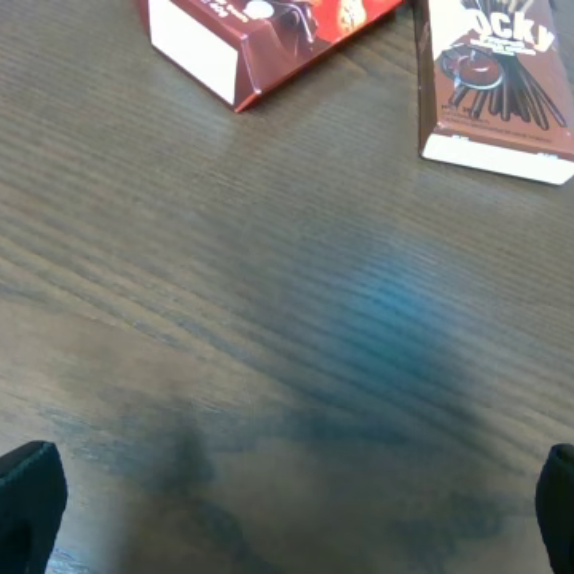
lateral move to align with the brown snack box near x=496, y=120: right by 9.3 centimeters
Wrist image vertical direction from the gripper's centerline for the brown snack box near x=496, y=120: up
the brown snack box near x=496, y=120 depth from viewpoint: 24.0 centimeters
